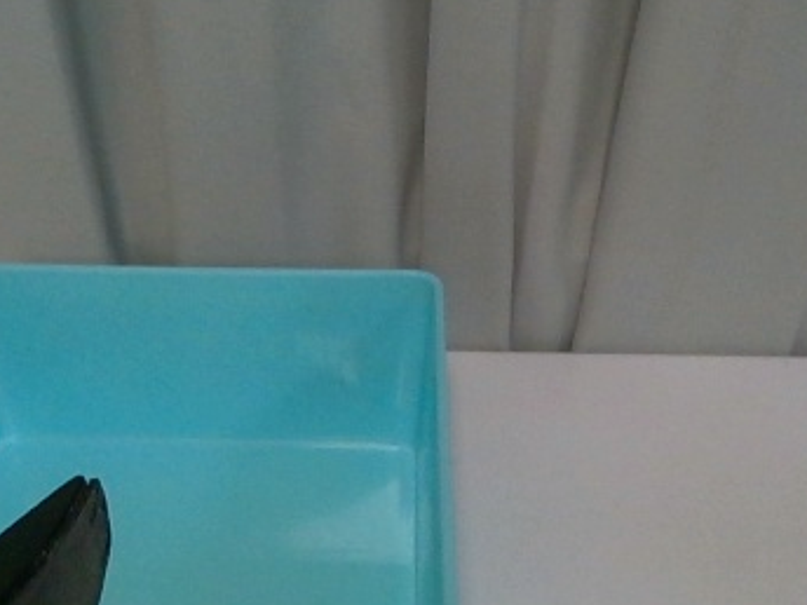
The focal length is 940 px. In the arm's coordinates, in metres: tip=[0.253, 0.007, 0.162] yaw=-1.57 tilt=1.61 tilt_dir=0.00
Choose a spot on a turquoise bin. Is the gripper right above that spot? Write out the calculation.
Turquoise bin: at (254, 413)
Where the gripper would land: below the image
Offset right in the image: about -0.070 m
Offset up in the image: about 0.314 m
Image right, in the arm's axes = (cos(yaw), sin(yaw)) = (cos(-1.57), sin(-1.57)) = (0.001, -1.000)
Image up, in the arm's axes = (-sin(yaw), cos(yaw)) = (1.000, 0.001)
Move = offset right * image right + offset up * image up = -0.070 * (0.001, -1.000) + 0.314 * (1.000, 0.001) = (0.314, 0.070) m
Target = tip + move = (0.253, 0.007) + (0.314, 0.070) = (0.567, 0.077) m
Distance to move = sqrt(0.314^2 + 0.070^2) = 0.322 m
Lined up (within 0.02 m)? 0.322 >= 0.02, so no
